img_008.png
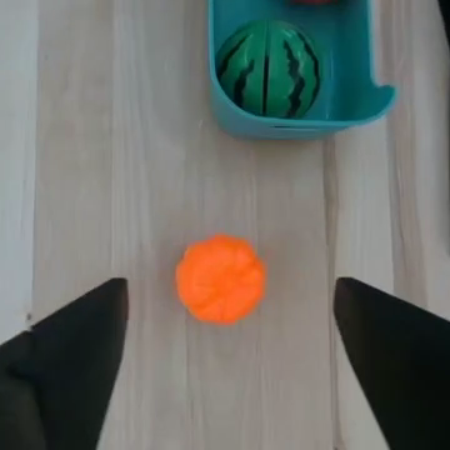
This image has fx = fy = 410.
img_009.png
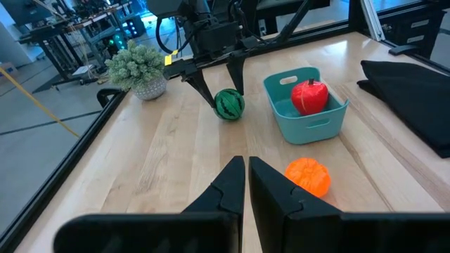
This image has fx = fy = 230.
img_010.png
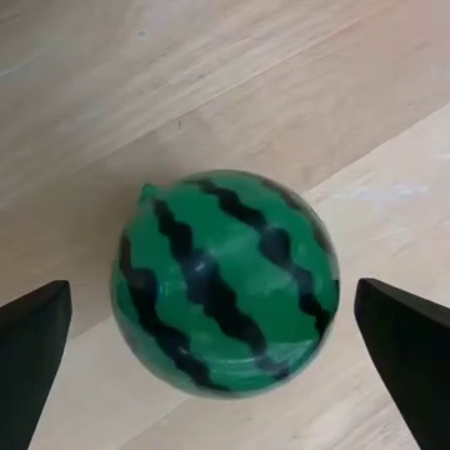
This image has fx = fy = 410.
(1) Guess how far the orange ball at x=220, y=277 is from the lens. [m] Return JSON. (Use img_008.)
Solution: {"value_m": 0.221}
